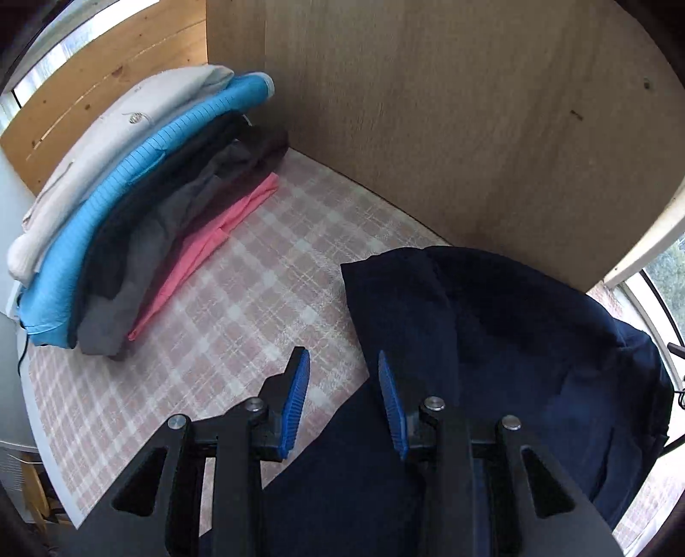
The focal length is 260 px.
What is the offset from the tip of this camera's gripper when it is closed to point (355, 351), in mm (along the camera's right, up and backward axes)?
(8, -6, -42)

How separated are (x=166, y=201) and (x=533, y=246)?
290 millimetres

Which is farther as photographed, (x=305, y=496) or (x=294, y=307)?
(x=294, y=307)

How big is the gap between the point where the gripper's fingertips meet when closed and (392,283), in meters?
0.062

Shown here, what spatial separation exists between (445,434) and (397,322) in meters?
0.094

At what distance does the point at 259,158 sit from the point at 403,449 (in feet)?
0.764

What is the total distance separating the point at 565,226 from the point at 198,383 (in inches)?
11.10

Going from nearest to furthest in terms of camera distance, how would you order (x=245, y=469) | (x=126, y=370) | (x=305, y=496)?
(x=245, y=469) → (x=305, y=496) → (x=126, y=370)

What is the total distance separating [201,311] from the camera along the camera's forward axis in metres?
0.180

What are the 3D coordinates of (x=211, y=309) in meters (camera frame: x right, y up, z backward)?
(-0.098, -0.017, -0.180)

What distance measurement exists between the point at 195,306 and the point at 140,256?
0.204 feet

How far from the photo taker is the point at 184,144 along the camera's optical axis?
169mm

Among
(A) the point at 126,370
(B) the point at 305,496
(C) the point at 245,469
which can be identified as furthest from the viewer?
(A) the point at 126,370

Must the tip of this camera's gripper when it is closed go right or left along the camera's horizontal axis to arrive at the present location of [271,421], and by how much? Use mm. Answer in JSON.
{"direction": "left", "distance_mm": 23}

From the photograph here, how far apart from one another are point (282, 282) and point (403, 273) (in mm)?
85

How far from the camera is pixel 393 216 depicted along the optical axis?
21.1 centimetres

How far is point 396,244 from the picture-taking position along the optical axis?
0.202m

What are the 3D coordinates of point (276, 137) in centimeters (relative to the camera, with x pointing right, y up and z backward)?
(-6.2, 14.0, -21.5)

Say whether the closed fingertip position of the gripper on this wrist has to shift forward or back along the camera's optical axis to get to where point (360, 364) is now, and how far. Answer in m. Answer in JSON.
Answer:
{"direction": "forward", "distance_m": 0.039}

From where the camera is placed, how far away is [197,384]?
0.522 feet

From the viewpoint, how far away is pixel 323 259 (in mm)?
195

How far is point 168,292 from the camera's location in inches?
7.30

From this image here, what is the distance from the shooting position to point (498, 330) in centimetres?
16.0

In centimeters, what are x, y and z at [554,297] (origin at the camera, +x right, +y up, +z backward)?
(15.7, -0.8, -14.9)

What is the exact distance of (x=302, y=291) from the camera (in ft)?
0.608
